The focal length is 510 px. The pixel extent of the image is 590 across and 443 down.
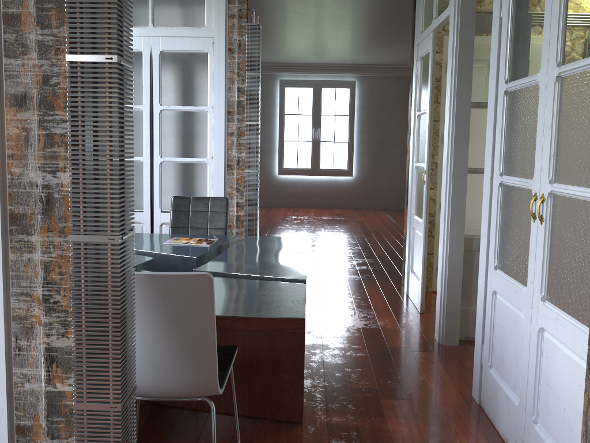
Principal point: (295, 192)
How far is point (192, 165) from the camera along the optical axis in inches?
183

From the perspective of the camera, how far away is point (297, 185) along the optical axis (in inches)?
428

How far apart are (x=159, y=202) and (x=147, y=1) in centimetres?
180

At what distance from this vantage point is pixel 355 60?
32.9ft

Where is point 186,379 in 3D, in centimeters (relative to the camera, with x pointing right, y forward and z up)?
(-35, 165, -60)

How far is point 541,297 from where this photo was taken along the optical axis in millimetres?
1965

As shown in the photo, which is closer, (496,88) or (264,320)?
(264,320)

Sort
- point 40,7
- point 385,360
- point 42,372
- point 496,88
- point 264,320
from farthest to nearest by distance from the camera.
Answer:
point 385,360, point 496,88, point 264,320, point 42,372, point 40,7

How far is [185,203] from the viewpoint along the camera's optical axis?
3764 millimetres

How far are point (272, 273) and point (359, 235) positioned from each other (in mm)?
5148

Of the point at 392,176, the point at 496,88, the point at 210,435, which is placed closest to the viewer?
the point at 210,435

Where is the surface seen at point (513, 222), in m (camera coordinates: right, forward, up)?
(0.98, 2.29, -0.13)

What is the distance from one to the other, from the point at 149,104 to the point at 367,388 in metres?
2.84

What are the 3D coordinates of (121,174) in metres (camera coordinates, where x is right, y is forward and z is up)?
(-0.41, 1.20, 0.04)

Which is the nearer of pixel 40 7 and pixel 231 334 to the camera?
pixel 40 7

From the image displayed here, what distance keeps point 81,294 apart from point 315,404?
175 cm

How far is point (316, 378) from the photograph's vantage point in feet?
9.45

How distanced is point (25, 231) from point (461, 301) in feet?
9.78

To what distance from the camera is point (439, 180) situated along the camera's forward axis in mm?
4554

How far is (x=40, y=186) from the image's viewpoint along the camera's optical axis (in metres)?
1.17

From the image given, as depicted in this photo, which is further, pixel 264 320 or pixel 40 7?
pixel 264 320

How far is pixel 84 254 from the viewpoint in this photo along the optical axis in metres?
1.16

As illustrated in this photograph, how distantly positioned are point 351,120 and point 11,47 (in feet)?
31.8
